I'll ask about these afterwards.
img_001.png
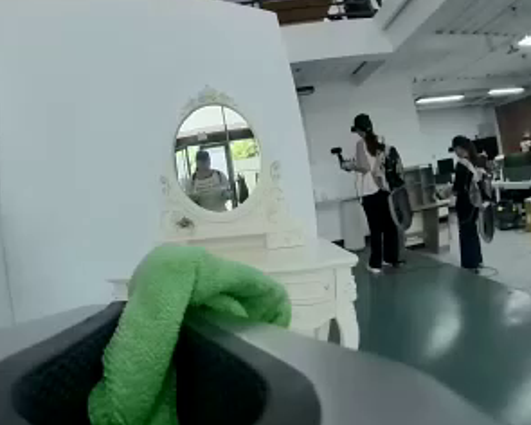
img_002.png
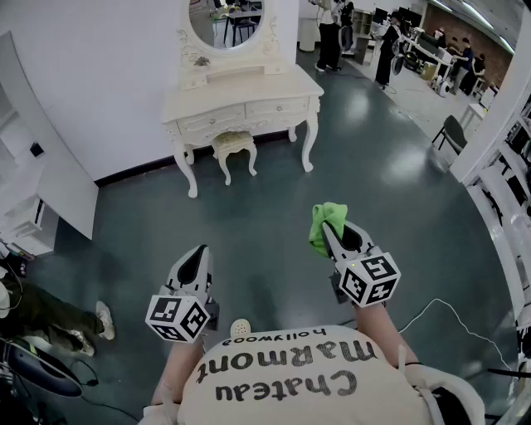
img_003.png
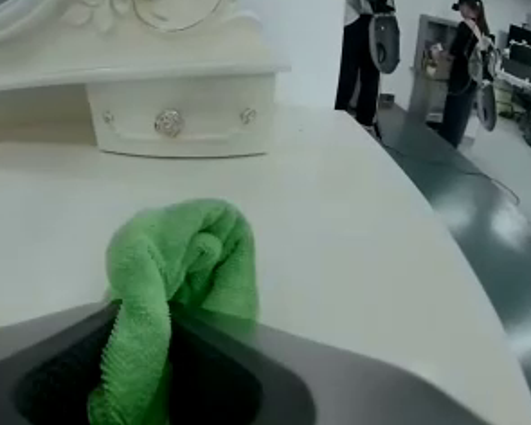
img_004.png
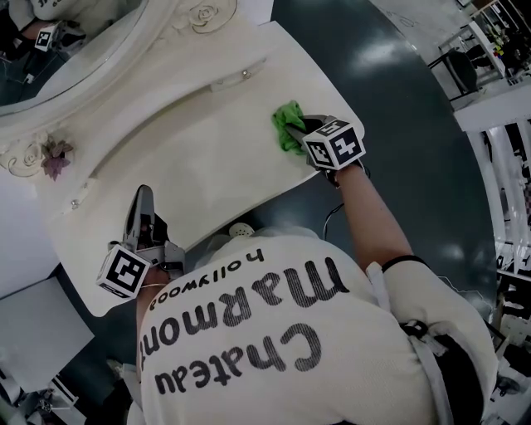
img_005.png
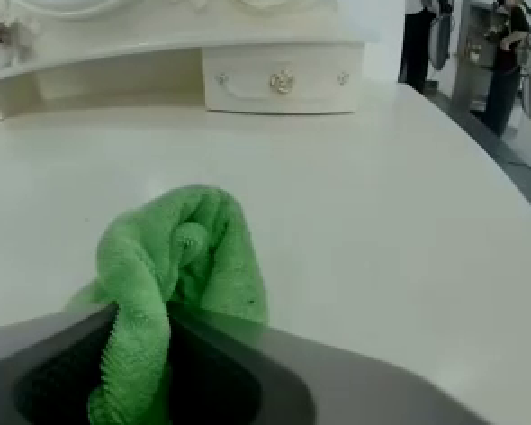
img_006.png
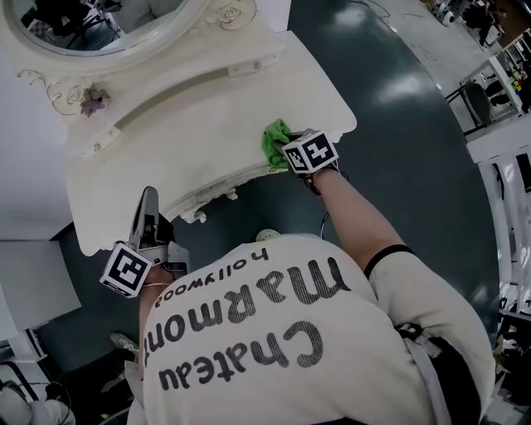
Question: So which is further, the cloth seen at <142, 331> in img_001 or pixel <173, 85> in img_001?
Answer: Pixel <173, 85> in img_001

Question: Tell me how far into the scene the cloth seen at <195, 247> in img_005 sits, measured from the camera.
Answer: About 11cm

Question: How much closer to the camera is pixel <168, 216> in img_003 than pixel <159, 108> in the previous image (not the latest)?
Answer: 21cm

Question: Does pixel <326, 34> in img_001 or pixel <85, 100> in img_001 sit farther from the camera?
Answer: Pixel <326, 34> in img_001

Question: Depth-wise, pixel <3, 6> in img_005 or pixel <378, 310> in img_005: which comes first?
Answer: Pixel <378, 310> in img_005

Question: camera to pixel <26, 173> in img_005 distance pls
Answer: About 19cm

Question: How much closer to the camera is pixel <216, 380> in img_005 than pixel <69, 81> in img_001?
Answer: 115cm

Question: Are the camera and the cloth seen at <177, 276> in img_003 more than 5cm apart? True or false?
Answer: True

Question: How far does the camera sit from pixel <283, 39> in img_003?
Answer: About 30cm

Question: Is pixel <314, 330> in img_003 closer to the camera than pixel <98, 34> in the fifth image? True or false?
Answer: True

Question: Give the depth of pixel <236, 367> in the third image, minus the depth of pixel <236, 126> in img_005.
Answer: -20cm

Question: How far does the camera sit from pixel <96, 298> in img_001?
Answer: About 137cm

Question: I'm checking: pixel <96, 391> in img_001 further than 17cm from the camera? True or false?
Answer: False

